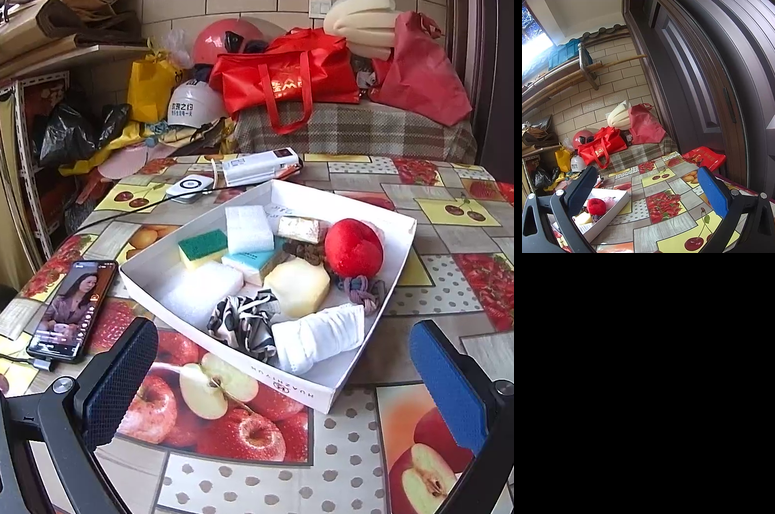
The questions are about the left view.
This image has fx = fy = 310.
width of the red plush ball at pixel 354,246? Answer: Something like 62 mm.
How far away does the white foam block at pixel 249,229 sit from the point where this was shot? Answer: The white foam block at pixel 249,229 sits about 348 mm away.
